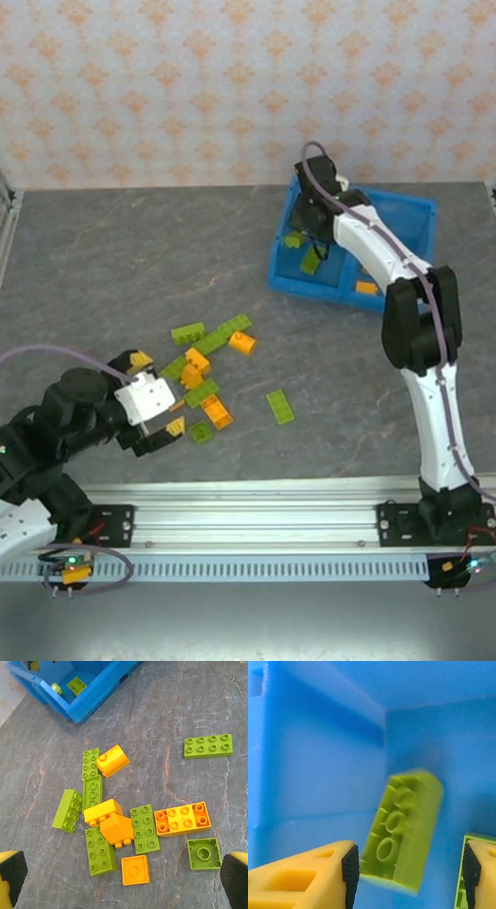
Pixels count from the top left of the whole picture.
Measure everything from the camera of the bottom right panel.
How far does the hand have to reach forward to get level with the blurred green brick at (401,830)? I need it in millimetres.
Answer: 38
